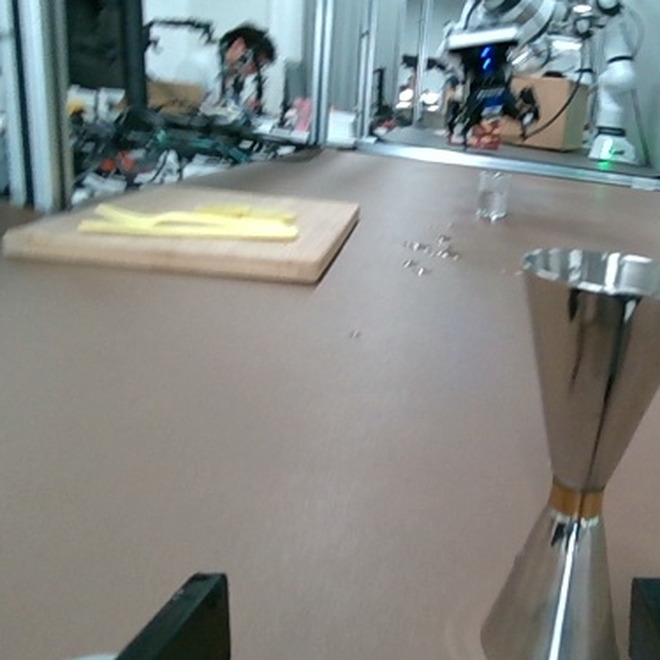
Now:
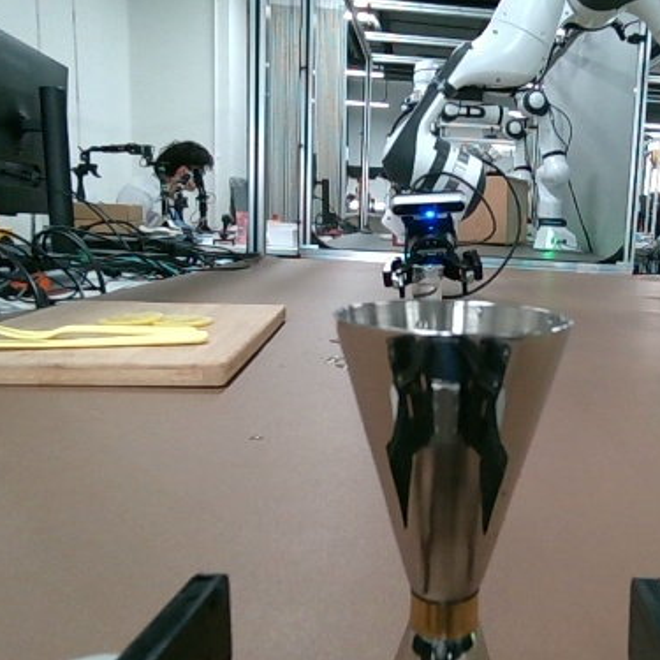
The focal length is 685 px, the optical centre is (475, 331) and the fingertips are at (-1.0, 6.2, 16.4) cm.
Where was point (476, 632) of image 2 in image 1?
[599, 517]
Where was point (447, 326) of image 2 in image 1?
[601, 279]
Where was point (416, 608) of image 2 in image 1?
[555, 492]
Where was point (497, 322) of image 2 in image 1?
[645, 280]
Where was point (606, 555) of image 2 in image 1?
out of view
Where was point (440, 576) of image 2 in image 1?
[578, 470]
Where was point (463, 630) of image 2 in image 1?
[590, 515]
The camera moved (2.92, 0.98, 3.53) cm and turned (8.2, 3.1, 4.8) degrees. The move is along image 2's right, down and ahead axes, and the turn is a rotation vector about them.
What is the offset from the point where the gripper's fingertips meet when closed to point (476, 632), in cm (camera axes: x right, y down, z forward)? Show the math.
Match in image 1: (599, 517)
Lens distortion: small
Without the rotation = (599, 517) rotated by (-8.2, -3.1, -4.8) degrees = (586, 615)
Shift in x = 586 - 476 = 110 px
Pixels from centre = 586 - 475 = 111 px
Depth = (focal length * move right - pixels from centre * move ahead) / shift = (685 * 2.92 - 111 * 3.53) / 110 = (2000.2 - 391.83) / 110 = 1608.37 / 110 = 14.6 cm
Right of the camera = (x - centre x) * depth / focal length = (476 - 475) * 14.6 / 685 = 0.0 cm
Down from the camera = (y - centre y) * depth / focal length = (632 - 331) * 14.6 / 685 = 6.4 cm
Offset = (right, down, depth) - fingertips = (0.0, 6.4, 14.6) - (-1.0, 6.2, 16.4) = (1.0, 0.2, -1.8) cm
Between the fingers? yes
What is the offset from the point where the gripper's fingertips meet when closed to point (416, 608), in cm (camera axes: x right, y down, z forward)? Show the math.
Match in image 1: (555, 492)
Lens distortion: small
Without the rotation = (555, 492) rotated by (-8.2, -3.1, -4.8) degrees = (538, 592)
Shift in x = 538 - 416 = 122 px
Pixels from centre = 538 - 475 = 63 px
Depth = (focal length * move right - pixels from centre * move ahead) / shift = (685 * 2.92 - 63 * 3.53) / 122 = (2000.2 - 222.39) / 122 = 1777.81 / 122 = 14.6 cm
Right of the camera = (x - centre x) * depth / focal length = (416 - 475) * 14.6 / 685 = -1.3 cm
Down from the camera = (y - centre y) * depth / focal length = (608 - 331) * 14.6 / 685 = 5.9 cm
Offset = (right, down, depth) - fingertips = (-1.3, 5.9, 14.6) - (-1.0, 6.2, 16.4) = (-0.3, -0.3, -1.8) cm
Between the fingers? yes
